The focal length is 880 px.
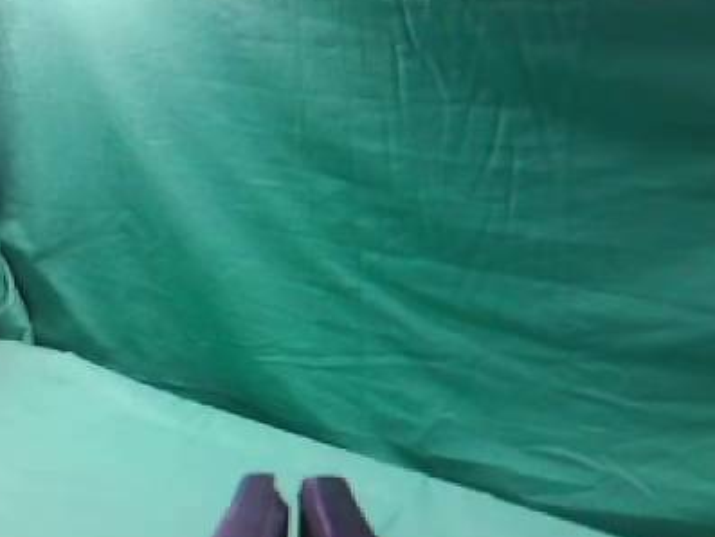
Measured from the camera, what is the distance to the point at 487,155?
635mm

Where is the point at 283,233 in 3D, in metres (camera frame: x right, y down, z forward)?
(-0.064, -0.030, 0.759)

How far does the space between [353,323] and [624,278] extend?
0.234 m

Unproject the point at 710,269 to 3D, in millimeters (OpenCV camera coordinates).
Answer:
(223, 1, 583)

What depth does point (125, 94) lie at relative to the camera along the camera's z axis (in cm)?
79.6

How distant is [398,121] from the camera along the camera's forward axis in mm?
662

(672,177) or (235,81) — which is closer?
(672,177)

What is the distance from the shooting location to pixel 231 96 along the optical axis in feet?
2.417

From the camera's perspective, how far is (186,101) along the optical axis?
76.2 centimetres

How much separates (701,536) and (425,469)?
21.8 centimetres

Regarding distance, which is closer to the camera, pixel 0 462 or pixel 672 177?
pixel 672 177

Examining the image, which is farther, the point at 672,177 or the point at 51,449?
the point at 51,449

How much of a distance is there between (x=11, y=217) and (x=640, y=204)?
0.651m

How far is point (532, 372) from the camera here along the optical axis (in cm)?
68.2

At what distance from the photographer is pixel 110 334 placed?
918 millimetres

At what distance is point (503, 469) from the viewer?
2.367 feet

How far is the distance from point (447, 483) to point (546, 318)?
0.565ft

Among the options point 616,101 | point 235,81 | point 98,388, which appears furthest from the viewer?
point 98,388

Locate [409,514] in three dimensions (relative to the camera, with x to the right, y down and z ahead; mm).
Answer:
(40, 192, 696)

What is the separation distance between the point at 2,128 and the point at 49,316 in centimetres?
21.0

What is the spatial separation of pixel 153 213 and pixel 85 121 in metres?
0.113

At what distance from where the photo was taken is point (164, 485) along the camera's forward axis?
0.732 m

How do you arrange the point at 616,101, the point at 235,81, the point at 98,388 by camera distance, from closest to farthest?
the point at 616,101, the point at 235,81, the point at 98,388
